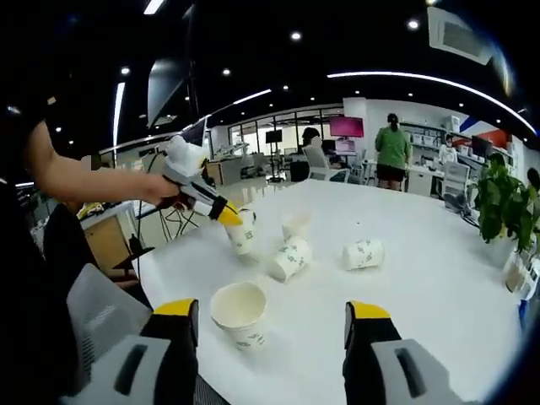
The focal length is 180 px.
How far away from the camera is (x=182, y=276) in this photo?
382mm

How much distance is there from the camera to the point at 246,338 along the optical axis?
182 mm

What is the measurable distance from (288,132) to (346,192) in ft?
16.586

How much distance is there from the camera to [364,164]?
253.2 centimetres

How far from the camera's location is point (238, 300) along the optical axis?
0.716 ft

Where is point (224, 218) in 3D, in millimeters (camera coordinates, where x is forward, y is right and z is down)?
(311, -84, 2)

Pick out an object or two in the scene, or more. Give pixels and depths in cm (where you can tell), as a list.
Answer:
- plant (502,202)
- upright cup (239,313): 20.1 cm

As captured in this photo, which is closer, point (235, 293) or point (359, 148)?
point (235, 293)

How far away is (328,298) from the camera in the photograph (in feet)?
0.968

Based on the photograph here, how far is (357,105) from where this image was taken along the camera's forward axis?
3.741 meters

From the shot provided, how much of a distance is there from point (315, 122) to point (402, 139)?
146.61 inches

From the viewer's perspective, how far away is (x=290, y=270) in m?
0.338

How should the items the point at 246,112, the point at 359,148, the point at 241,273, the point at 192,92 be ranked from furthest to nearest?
the point at 246,112 → the point at 359,148 → the point at 192,92 → the point at 241,273

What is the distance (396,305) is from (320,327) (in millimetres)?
154

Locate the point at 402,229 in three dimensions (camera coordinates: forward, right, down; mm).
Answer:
(484, 444, 40)

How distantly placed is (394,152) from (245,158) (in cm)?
418.2

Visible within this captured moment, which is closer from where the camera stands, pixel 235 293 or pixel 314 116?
pixel 235 293

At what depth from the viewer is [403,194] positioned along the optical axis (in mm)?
843
